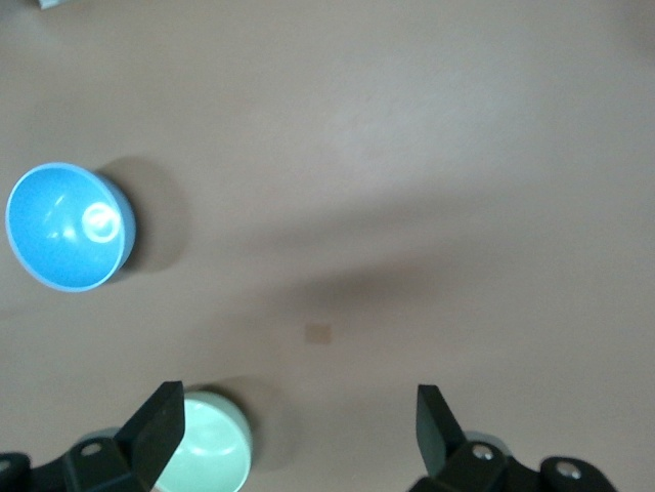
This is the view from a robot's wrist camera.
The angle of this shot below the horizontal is 76°.
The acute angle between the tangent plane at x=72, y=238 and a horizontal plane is 26°.
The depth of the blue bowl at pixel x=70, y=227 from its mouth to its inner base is 4.7 centimetres.
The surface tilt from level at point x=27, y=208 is 56°.
